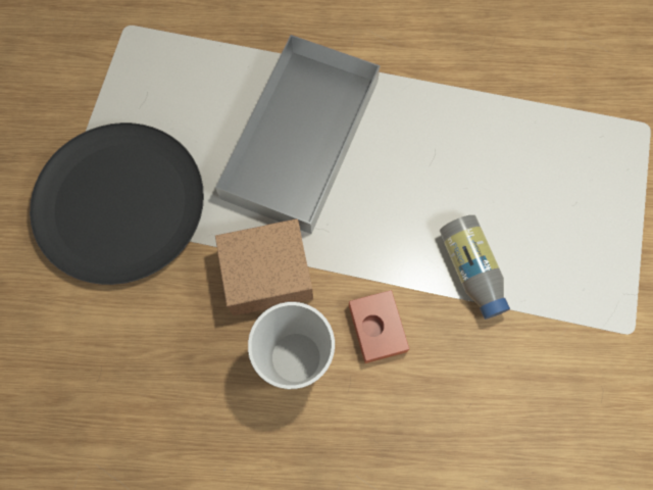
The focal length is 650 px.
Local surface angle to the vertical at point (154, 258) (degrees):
77
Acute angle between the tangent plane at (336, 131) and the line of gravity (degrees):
90
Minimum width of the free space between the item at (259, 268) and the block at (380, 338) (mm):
40
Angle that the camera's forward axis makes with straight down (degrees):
18
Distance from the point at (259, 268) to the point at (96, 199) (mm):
230
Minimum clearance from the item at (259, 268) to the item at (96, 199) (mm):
34
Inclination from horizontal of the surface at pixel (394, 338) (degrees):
0
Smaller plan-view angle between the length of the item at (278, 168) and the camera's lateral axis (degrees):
68
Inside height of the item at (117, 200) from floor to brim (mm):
12
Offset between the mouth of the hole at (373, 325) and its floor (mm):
15
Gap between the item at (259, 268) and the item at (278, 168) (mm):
5
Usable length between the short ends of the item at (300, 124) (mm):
215
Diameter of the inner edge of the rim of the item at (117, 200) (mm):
200
